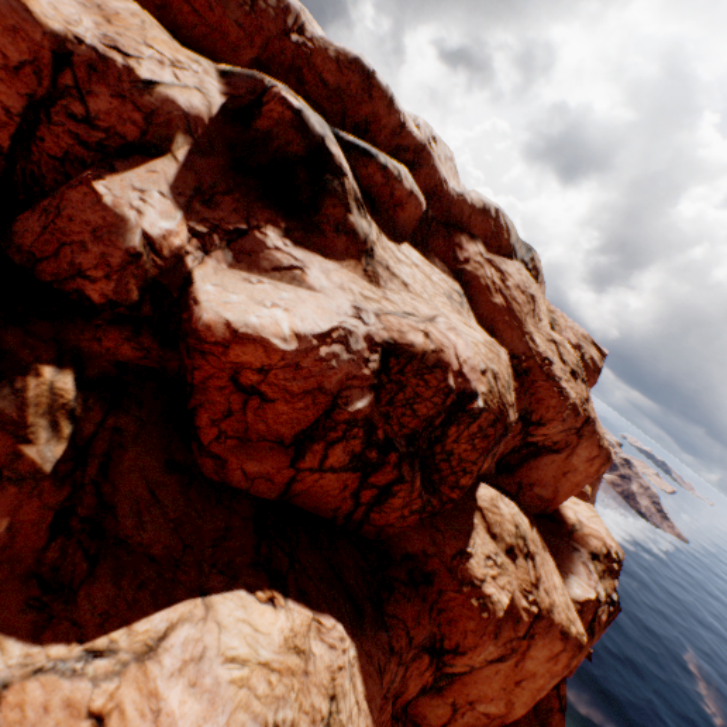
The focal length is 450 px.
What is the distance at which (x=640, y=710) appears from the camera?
5123 centimetres

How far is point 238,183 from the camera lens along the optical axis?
1943 cm

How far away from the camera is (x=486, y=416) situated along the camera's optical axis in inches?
772

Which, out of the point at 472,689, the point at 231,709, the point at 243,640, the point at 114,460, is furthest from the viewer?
the point at 472,689

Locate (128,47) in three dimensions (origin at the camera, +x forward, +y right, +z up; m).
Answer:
(17.44, -9.19, 12.36)

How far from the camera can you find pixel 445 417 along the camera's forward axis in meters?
18.9

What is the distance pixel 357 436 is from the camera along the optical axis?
1652 cm

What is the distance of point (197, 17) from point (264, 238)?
14.3 meters

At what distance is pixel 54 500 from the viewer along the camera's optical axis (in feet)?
39.1

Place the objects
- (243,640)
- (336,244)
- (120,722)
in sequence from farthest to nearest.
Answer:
(336,244)
(243,640)
(120,722)

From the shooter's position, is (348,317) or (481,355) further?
(481,355)

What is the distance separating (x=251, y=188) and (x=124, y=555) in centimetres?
1511

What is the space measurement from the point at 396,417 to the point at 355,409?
202cm

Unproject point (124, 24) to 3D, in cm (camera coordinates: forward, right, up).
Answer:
(1808, -970, 1373)

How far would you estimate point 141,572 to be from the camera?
12.1m

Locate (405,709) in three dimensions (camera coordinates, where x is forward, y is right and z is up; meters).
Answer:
(21.93, 2.01, -16.98)

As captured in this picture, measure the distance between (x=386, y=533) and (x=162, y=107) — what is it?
19.7 metres

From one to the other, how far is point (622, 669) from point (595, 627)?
30790 millimetres

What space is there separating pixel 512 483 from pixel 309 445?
81.4 ft

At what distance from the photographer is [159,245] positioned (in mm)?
15411

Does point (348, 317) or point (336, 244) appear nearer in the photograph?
point (348, 317)

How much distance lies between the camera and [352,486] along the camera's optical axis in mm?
17630

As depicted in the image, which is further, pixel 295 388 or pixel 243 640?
pixel 295 388
